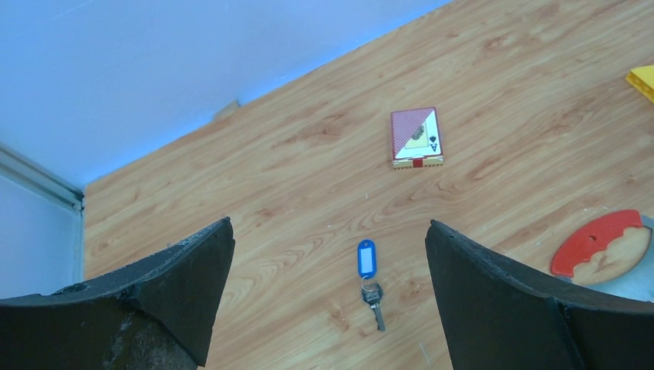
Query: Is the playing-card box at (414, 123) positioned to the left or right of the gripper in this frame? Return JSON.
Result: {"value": "right"}
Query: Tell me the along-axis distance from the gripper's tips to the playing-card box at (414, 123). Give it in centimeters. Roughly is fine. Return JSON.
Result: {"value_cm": 29}
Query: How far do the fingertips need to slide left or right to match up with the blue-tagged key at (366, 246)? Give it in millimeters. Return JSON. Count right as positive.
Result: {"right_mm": 42}
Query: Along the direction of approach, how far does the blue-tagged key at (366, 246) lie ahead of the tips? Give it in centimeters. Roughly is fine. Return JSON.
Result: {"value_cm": 12}
